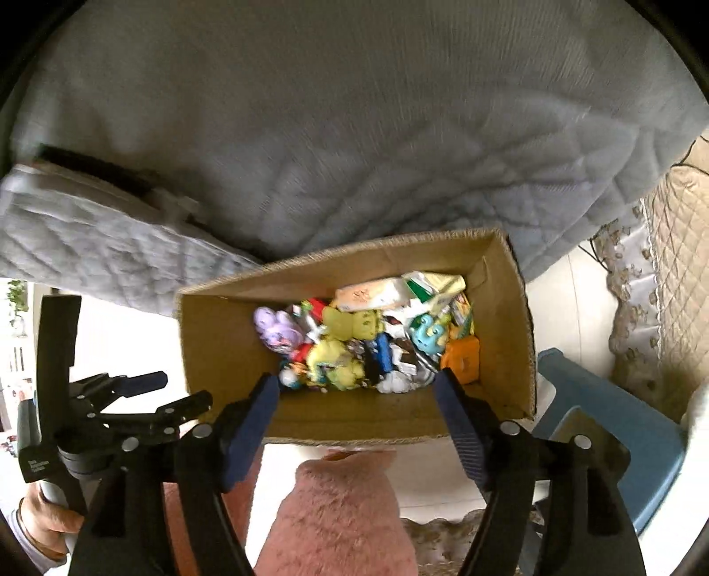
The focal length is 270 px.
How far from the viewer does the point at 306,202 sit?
190 millimetres

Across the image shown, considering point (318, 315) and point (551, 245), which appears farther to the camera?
point (318, 315)

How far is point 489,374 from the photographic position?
14.09 inches

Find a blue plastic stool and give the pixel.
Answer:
[610, 426]

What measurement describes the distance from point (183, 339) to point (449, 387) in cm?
32.3

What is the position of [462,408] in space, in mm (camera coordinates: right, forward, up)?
(38, 88, -37)

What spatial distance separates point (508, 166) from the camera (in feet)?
0.478

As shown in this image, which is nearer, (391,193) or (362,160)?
(362,160)

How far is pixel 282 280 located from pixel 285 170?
0.203 meters

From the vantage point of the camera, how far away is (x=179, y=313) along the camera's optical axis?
11.56 inches

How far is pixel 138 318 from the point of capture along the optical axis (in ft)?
2.544

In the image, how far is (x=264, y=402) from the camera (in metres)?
0.100

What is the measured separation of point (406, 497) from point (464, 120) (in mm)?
798

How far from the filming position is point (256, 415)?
0.091 meters

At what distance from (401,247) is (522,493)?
0.235 m

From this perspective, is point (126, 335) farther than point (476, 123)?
Yes

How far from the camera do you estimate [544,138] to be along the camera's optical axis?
10.7cm

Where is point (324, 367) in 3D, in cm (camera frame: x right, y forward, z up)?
(-6.0, 49.3, -11.2)
